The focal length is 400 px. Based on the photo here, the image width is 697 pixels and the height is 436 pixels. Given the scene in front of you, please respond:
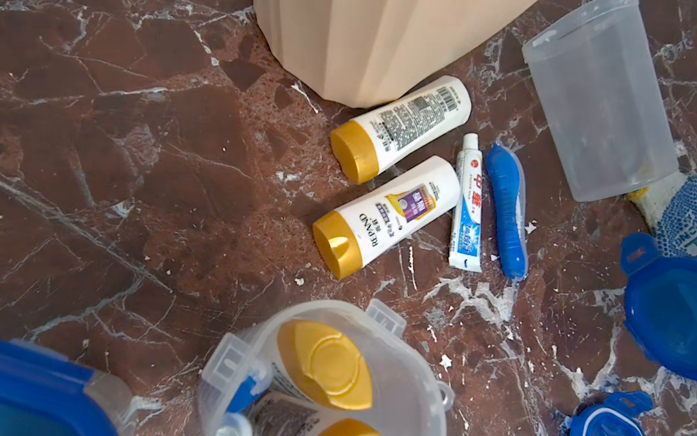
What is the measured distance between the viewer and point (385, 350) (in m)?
0.14

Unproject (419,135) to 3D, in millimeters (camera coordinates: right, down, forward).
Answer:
(50, -56, 318)

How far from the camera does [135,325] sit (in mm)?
220

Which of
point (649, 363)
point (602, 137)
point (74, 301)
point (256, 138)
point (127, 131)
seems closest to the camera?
point (74, 301)

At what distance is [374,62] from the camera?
0.850 feet

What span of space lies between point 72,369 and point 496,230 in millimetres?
329

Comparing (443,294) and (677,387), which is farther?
(677,387)

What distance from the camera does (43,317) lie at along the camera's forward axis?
20.1 centimetres

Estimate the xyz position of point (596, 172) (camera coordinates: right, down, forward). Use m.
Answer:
(0.203, -0.032, 0.371)

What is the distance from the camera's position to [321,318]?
0.14m

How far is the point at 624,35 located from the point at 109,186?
0.39 metres

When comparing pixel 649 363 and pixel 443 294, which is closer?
pixel 443 294

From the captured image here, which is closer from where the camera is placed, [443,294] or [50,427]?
[50,427]

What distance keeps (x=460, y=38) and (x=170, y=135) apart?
186 mm

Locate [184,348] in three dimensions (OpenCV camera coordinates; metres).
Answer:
(-0.103, 0.076, 0.228)

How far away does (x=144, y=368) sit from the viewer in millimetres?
216

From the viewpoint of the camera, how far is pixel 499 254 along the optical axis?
1.158 feet

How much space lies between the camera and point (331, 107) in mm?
321

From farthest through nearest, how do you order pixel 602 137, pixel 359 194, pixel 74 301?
pixel 602 137
pixel 359 194
pixel 74 301

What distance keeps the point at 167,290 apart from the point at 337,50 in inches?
6.90

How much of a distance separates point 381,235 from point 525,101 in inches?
8.68

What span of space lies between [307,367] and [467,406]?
21.1 centimetres

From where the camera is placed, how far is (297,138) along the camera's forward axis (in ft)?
0.99
